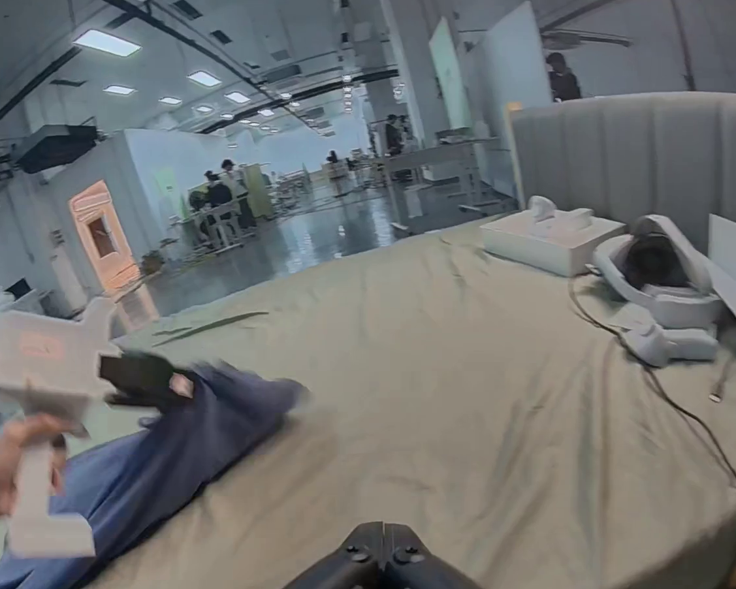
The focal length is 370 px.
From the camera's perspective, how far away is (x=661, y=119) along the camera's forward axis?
0.510 m

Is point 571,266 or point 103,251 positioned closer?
point 571,266

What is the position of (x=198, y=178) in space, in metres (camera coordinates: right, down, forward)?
(-3.396, -2.478, 6.982)

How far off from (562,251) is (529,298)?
142mm

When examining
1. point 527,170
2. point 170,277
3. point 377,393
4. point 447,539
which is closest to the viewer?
point 447,539

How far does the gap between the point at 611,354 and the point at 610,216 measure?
48.7 centimetres

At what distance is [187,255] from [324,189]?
2.736 m

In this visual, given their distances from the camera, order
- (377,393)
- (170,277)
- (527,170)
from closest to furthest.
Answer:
(377,393)
(527,170)
(170,277)

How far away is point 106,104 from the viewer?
5.715 meters

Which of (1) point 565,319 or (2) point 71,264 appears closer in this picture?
(1) point 565,319

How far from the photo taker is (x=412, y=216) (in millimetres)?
3932

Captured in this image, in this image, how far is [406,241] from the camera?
3.900ft

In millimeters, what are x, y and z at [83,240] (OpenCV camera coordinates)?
(-5694, -1387, 6161)

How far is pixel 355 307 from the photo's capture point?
2.550 feet

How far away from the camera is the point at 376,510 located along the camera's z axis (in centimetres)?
30.7

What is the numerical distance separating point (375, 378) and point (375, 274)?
0.462m

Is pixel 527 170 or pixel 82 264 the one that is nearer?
pixel 527 170

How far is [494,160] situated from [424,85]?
2.440 metres

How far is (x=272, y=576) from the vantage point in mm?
257

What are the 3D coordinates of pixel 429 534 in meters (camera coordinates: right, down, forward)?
(0.052, 0.202, 0.267)

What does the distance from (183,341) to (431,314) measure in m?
0.661

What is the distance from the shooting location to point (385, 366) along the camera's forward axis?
541 mm

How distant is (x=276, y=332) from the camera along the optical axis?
774mm
